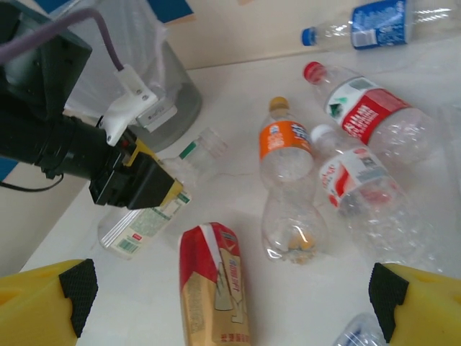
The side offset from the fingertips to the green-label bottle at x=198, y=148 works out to 4.5 cm to the left.
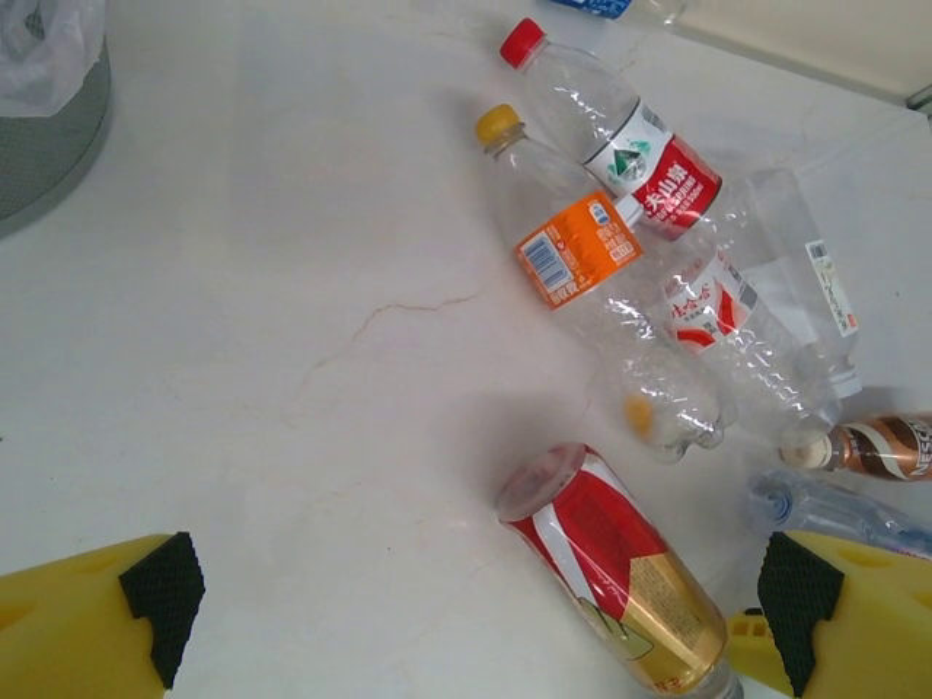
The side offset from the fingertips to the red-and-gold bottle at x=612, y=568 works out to 7.3 cm to the right.
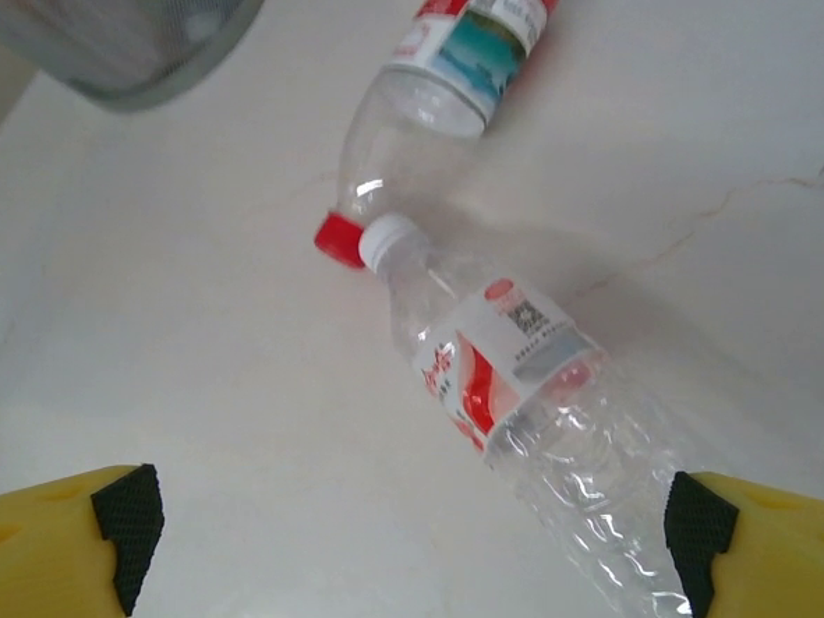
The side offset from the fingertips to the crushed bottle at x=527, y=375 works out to 4.2 cm to the right.
